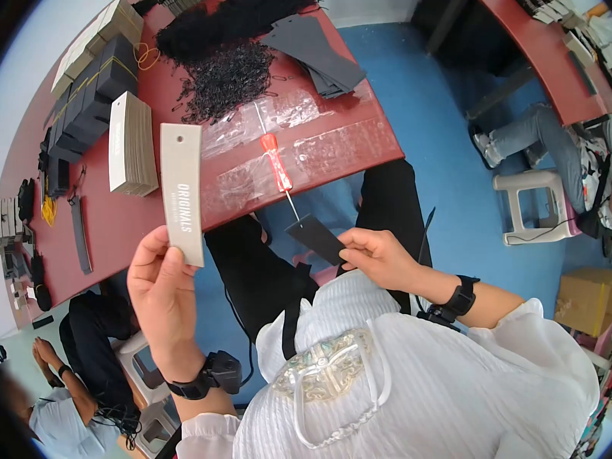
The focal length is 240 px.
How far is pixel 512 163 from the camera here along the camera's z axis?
821mm

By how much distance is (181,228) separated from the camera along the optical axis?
17.5cm

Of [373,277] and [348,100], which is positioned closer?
[348,100]

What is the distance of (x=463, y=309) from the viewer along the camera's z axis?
0.244 metres

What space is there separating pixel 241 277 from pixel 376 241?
31.6cm

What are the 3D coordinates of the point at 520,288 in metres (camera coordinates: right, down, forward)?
(1.118, 0.323, 0.818)

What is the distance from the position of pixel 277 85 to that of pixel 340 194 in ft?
2.325

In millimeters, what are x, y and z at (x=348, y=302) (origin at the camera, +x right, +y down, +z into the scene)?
(66, 114, 349)

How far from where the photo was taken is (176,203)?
0.162 metres

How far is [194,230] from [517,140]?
1.098 metres

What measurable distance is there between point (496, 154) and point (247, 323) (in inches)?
46.41

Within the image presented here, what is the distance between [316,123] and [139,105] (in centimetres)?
24.1

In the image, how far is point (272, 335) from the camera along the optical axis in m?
0.398

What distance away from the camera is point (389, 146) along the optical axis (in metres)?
0.228

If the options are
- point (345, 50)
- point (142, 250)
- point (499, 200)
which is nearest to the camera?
point (142, 250)

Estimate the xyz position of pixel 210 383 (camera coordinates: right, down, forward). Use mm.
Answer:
(-117, 183, 220)

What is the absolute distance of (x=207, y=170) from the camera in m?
0.243

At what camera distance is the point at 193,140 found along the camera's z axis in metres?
0.135

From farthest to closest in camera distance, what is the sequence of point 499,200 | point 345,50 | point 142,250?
1. point 499,200
2. point 345,50
3. point 142,250

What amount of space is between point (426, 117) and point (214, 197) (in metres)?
1.048

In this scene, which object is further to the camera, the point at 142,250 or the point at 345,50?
the point at 345,50

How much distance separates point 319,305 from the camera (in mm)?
368
